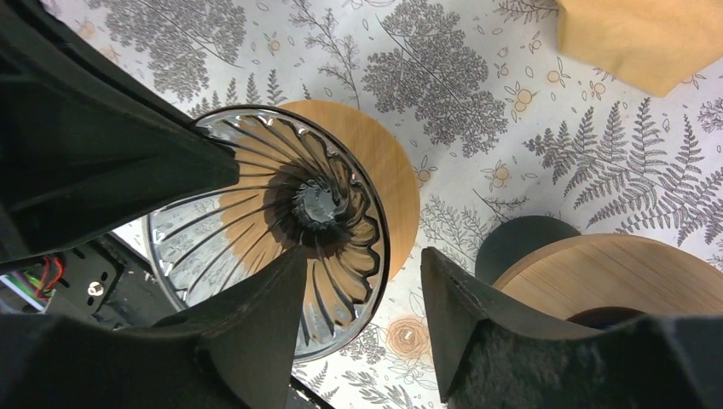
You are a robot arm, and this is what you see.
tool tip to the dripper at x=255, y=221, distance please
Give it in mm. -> 81
